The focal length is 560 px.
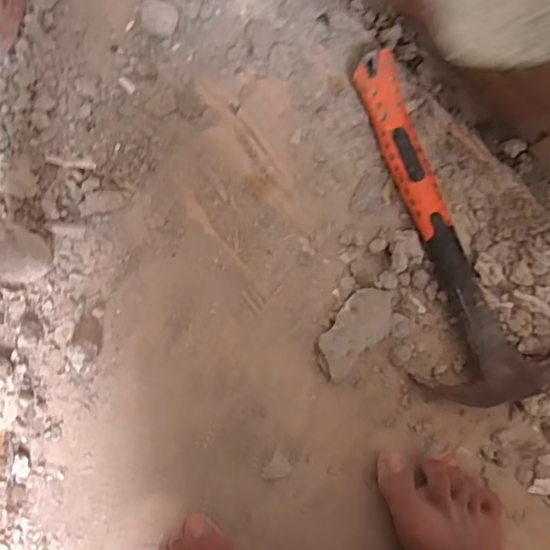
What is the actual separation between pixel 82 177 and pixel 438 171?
0.320 meters

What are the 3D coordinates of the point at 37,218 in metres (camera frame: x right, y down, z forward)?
(-0.218, -0.052, 0.486)

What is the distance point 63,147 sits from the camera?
495 millimetres

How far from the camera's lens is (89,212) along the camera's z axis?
49.2 centimetres

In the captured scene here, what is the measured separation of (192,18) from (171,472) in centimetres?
41.0

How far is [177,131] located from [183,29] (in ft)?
0.315

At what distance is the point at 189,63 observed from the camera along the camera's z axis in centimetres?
51.2

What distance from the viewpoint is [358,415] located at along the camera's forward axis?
49.9 cm

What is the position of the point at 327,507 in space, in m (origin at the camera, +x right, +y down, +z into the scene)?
(0.042, 0.203, 0.499)

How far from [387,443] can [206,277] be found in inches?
8.47

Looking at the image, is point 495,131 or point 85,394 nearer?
point 85,394

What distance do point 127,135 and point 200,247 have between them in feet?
0.405

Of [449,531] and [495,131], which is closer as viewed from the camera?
[449,531]

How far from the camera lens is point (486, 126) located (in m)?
0.541

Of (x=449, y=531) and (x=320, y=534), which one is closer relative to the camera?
(x=449, y=531)

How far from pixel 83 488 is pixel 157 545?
0.267 feet

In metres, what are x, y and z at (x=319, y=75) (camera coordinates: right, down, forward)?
(0.036, -0.180, 0.513)

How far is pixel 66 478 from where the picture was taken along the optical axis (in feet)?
1.581

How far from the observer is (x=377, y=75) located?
49.4cm

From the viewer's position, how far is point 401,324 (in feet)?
1.648

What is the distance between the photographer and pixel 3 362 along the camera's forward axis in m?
0.475
